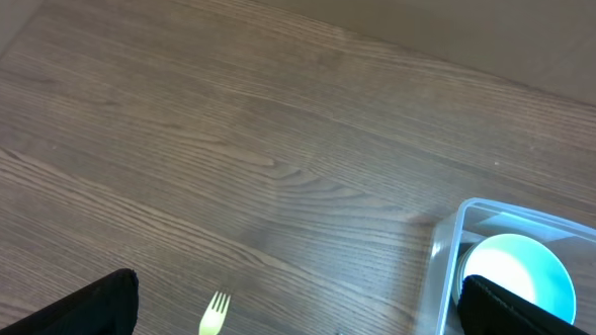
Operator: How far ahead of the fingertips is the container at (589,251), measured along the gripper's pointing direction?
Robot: 21.9 cm more.
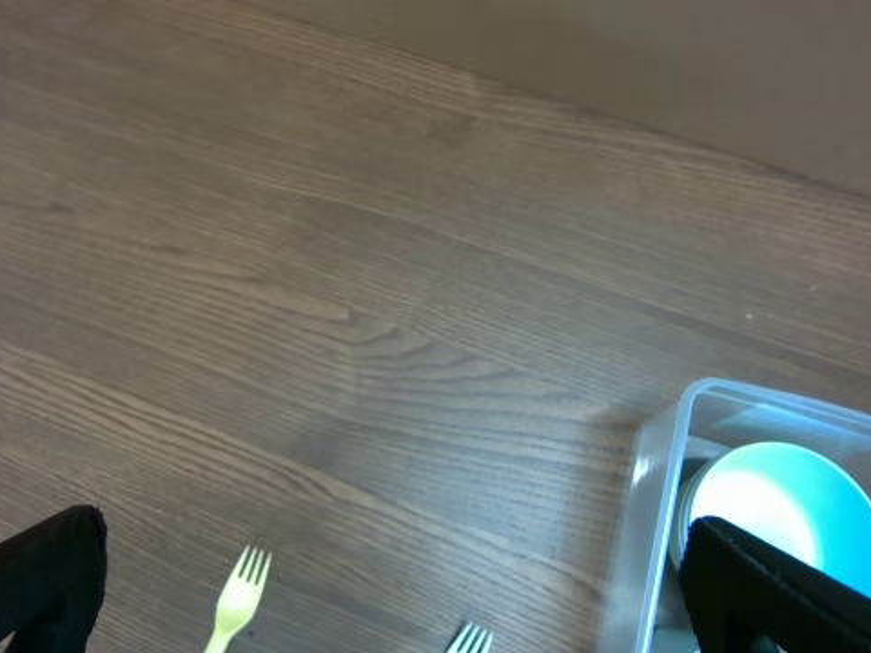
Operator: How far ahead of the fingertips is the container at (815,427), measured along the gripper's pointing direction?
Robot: 22.9 cm more.
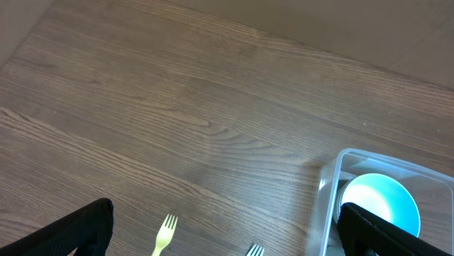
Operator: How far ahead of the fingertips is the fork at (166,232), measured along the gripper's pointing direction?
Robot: 20.7 cm more.
